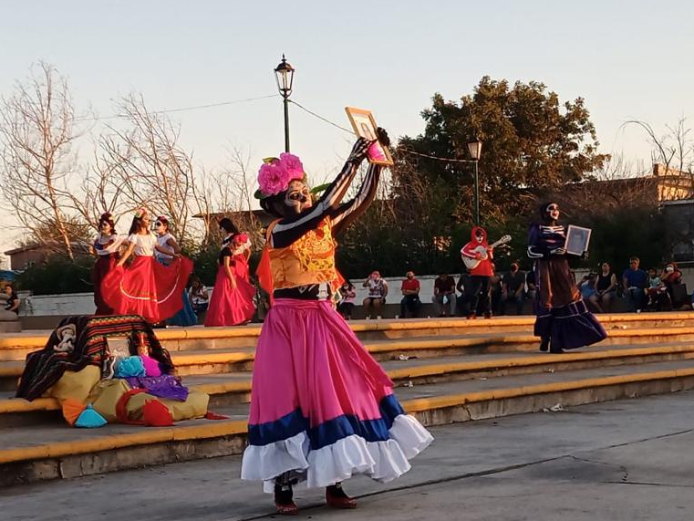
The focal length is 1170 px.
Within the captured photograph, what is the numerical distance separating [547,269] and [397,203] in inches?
1169

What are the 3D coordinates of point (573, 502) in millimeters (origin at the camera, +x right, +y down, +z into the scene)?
(1254, 1340, 6504)

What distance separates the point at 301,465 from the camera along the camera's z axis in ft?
20.7

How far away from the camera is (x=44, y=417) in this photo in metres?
9.43

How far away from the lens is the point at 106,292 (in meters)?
16.7

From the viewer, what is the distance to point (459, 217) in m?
44.2

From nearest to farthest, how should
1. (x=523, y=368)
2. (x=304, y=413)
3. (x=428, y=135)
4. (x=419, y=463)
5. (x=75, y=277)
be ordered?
(x=304, y=413) → (x=419, y=463) → (x=523, y=368) → (x=75, y=277) → (x=428, y=135)

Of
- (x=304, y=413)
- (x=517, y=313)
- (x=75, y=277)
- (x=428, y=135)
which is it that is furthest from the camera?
(x=428, y=135)

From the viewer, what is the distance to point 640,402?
13.1m

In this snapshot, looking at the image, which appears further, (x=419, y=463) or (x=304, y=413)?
(x=419, y=463)

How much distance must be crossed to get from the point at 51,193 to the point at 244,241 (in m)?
27.1

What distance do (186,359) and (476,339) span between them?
5599mm

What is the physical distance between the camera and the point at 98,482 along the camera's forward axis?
785 cm

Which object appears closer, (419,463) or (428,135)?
(419,463)

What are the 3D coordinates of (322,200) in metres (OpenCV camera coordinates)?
(-0.14, -0.34, 6.58)

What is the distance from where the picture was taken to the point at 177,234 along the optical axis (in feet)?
145

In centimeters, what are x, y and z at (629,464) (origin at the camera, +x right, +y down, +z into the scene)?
(194, 140, 806)

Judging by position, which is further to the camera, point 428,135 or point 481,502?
point 428,135

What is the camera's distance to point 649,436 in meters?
9.76

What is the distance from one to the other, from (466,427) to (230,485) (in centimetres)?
382

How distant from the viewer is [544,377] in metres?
14.2

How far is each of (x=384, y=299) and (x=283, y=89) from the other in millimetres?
7463

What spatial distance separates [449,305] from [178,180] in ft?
58.4
